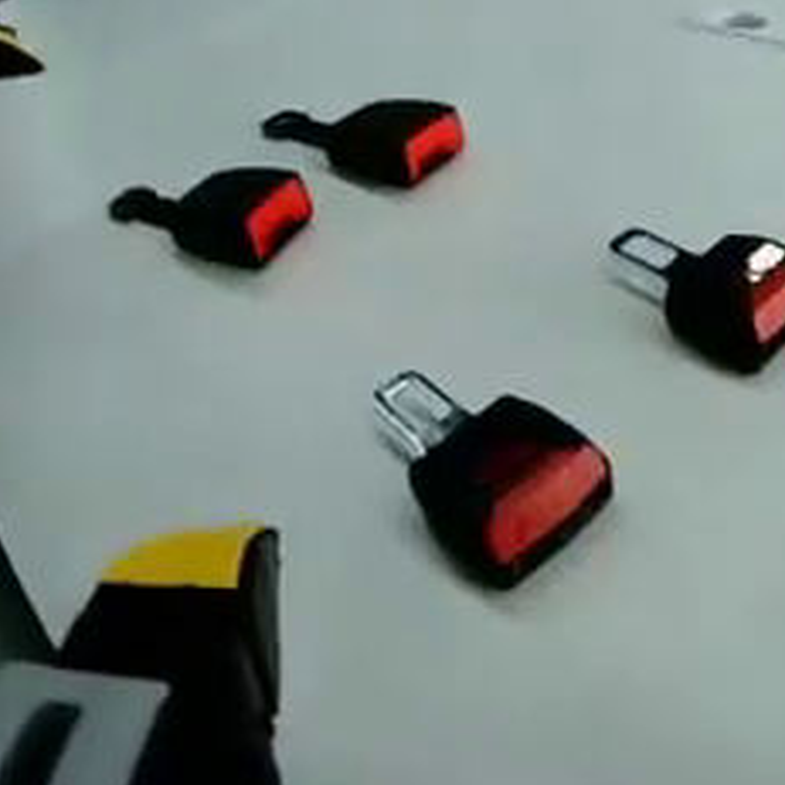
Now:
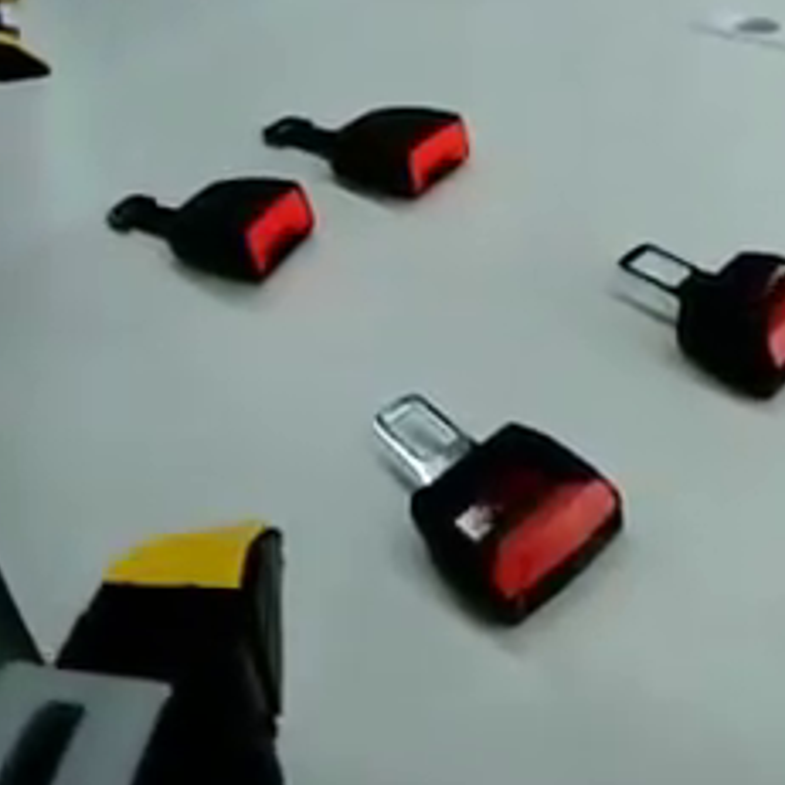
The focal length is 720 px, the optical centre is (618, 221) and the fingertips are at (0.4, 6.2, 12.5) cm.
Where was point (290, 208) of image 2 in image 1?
[289, 198]
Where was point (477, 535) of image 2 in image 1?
[471, 502]
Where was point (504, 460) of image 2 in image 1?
[498, 430]
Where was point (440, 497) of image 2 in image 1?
[436, 468]
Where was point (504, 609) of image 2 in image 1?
[499, 574]
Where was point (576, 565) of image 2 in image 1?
[568, 530]
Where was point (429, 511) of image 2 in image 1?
[426, 481]
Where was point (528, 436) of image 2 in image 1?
[521, 407]
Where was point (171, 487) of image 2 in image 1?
[171, 476]
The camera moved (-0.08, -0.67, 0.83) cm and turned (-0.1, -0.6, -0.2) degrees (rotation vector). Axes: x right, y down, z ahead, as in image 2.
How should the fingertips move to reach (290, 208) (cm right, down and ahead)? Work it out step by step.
Match in image 1: (289, 198)
Lens distortion: too large to triangulate
Depth ≈ 31.8 cm
Right of the camera ≈ -15.6 cm
Down from the camera ≈ -0.6 cm
Offset = (right, down, depth) - fingertips = (-15.6, -0.6, 31.8) - (0.4, 6.2, 12.5) = (-16.0, -6.8, 19.3) cm
If I closed now, would that point be between the fingertips? no
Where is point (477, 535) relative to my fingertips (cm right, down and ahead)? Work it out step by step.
Match in image 1: (471, 502)
Lens distortion: too large to triangulate
Depth ≈ 17.7 cm
Right of the camera ≈ -3.8 cm
Down from the camera ≈ 8.4 cm
Offset = (right, down, depth) - fingertips = (-3.8, 8.4, 17.7) - (0.4, 6.2, 12.5) = (-4.2, 2.2, 5.2) cm
If I closed now, would that point be between the fingertips? no
